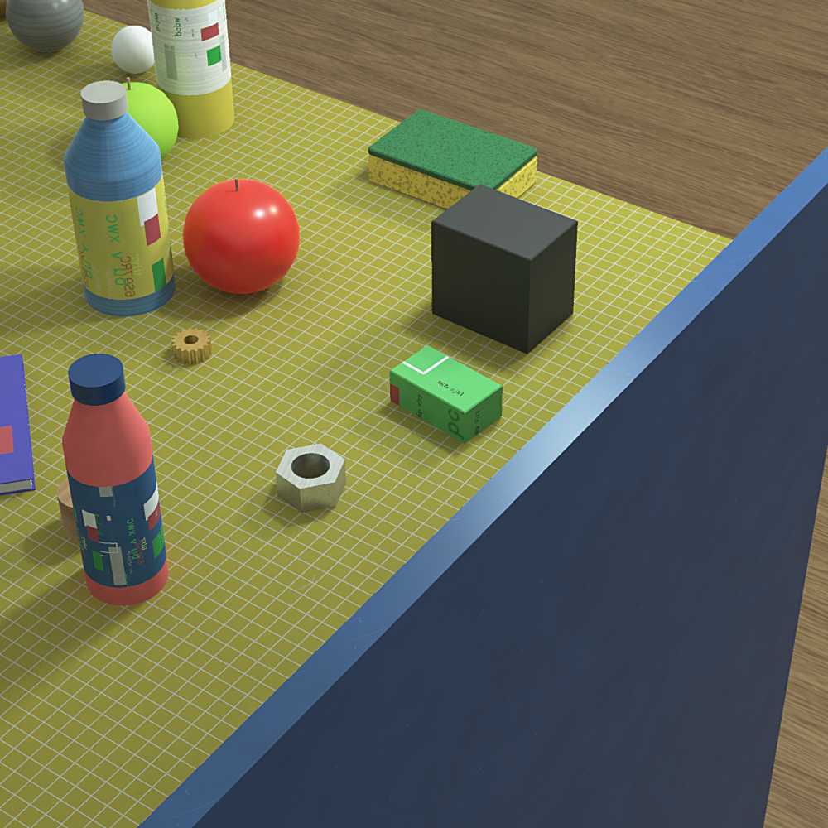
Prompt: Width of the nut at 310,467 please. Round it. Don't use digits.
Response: Four centimetres.

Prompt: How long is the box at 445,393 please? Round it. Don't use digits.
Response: Seven centimetres.

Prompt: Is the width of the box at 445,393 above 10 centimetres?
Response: No.

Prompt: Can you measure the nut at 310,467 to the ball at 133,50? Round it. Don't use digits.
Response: Fifty-four centimetres.

